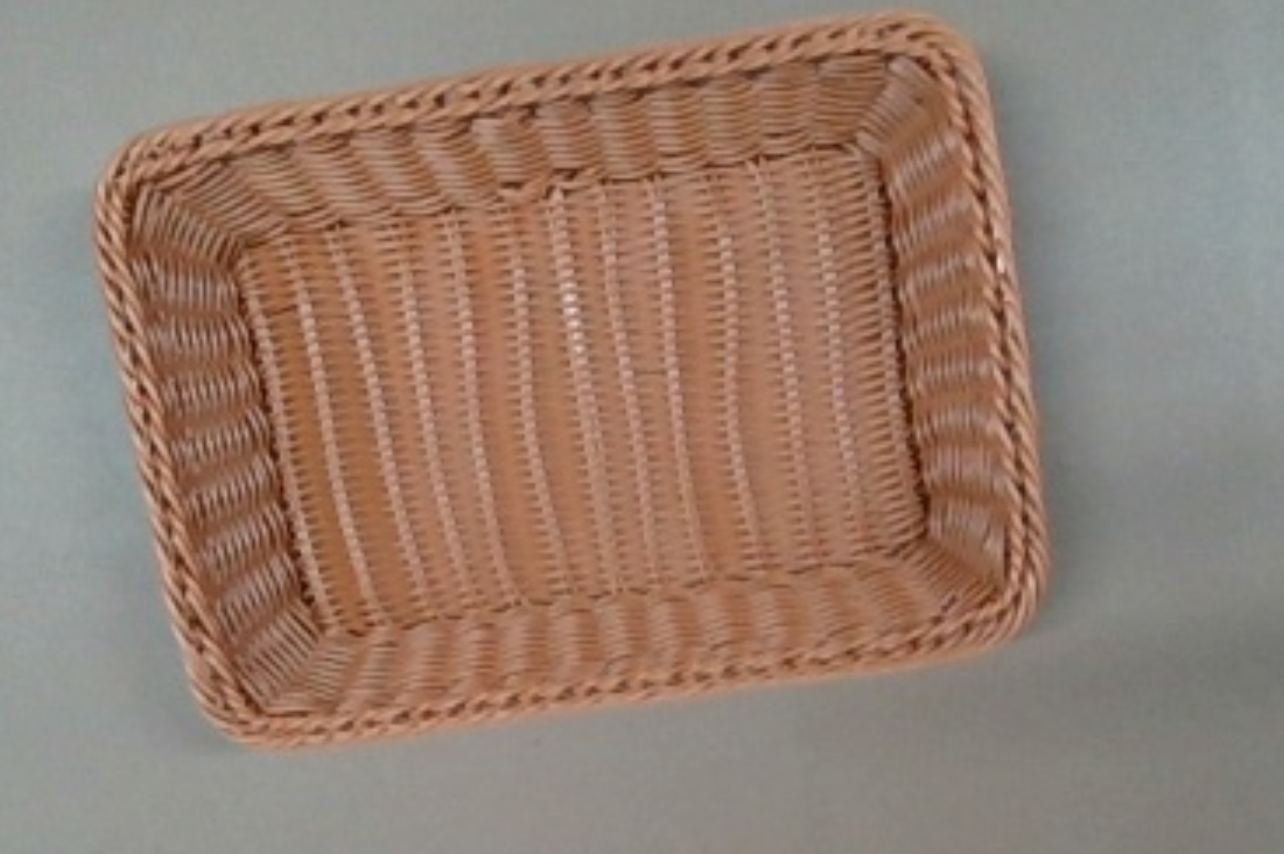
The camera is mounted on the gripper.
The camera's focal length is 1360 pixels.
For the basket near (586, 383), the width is 24.3cm.
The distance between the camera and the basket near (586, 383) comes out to 57.7cm.
